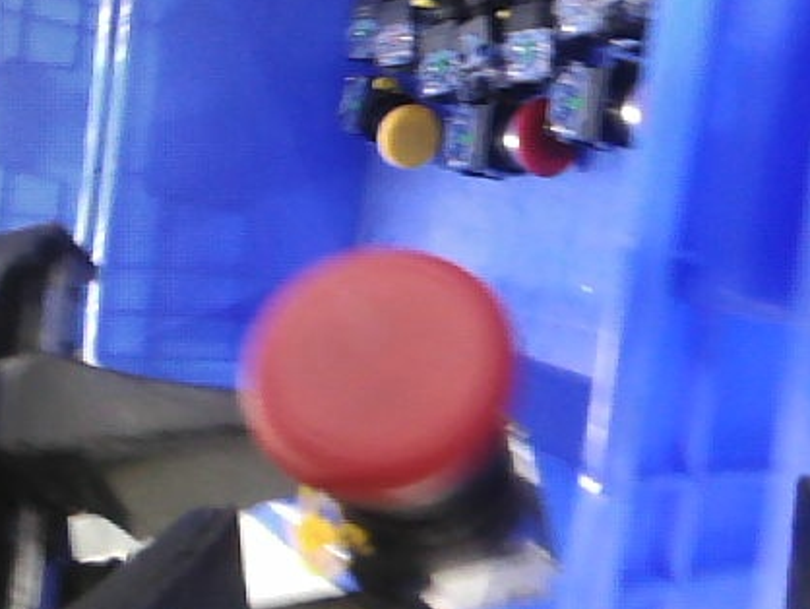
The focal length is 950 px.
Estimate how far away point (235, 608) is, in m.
0.112
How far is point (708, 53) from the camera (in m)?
0.194
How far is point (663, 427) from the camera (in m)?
0.211
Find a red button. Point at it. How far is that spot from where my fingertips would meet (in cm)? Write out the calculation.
Where the fingertips would meet: pixel (517, 566), depth ≈ 11.7 cm
Red button: pixel (376, 384), depth ≈ 12.7 cm
Forward = object depth - fingertip depth = 12.7 - 11.7 = 1.0 cm
Right of the fingertips ≈ -1.9 cm
Down from the fingertips ≈ -2.2 cm
Straight-line distance = sqrt(forward^2 + right^2 + down^2) = sqrt(1.0^2 + (-1.9)^2 + (-2.2)^2) = 3.1 cm
